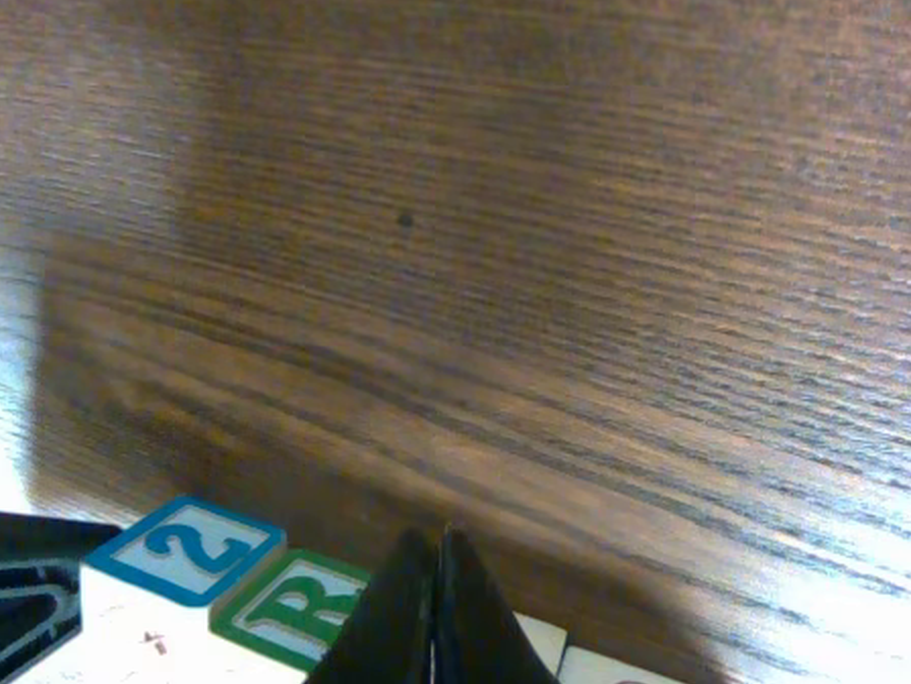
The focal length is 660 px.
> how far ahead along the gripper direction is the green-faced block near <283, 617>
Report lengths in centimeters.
About 1.5 cm along the axis.
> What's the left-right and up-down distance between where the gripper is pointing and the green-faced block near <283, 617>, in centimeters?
I'd say 2.7 cm left and 2.9 cm down.
